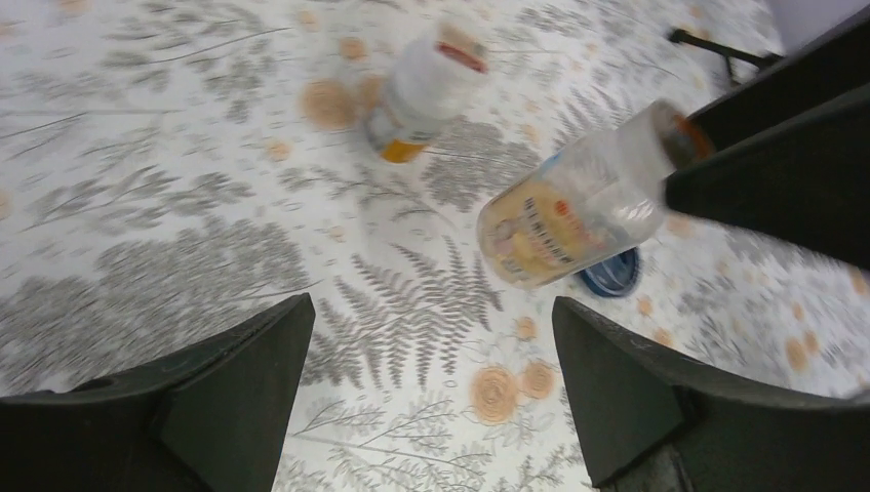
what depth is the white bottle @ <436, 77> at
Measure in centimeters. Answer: 23.3 cm
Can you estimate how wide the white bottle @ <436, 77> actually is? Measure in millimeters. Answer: 44 mm
